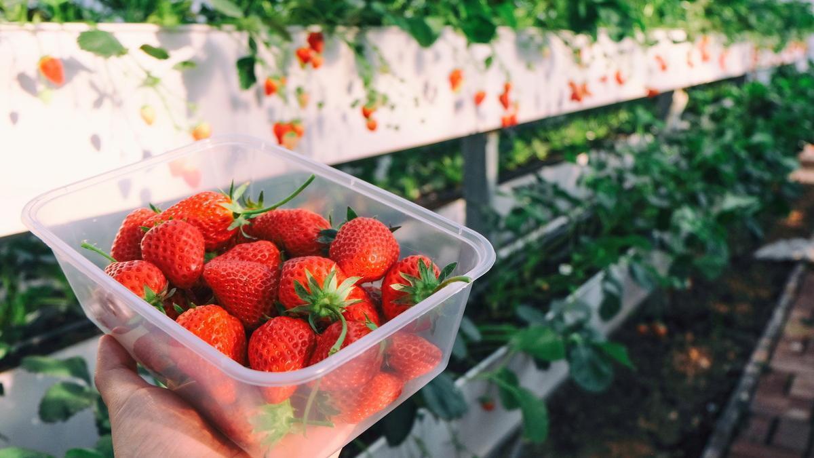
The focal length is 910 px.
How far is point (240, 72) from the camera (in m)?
0.443
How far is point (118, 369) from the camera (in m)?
0.338
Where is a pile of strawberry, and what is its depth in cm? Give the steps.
Location: (285, 290)
Edges: (83, 244), (441, 355)
Size in the image = sqrt((441 - 83)**2 + (355 - 244)**2) = 375 px
Real size ~ 13.4 cm
Distance from the camera = focal length * real size / size in the image = 910 * 13.4 / 375 = 32.5 cm
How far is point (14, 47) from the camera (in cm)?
36.4
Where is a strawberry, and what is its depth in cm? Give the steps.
Location: (220, 213)
Edges: (145, 224), (313, 180)
Size in the image = sqrt((313 - 145)**2 + (224 - 180)**2) = 174 px
Real size ~ 6.7 cm
Distance from the camera = focal length * real size / size in the image = 910 * 6.7 / 174 = 35.0 cm
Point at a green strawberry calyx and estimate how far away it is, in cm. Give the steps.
Location: (252, 206)
Edges: (227, 210), (315, 177)
Size in the image = sqrt((315 - 227)**2 + (210 - 177)**2) = 94 px
Real size ~ 3.7 cm
Distance from the camera = focal length * real size / size in the image = 910 * 3.7 / 94 = 35.8 cm
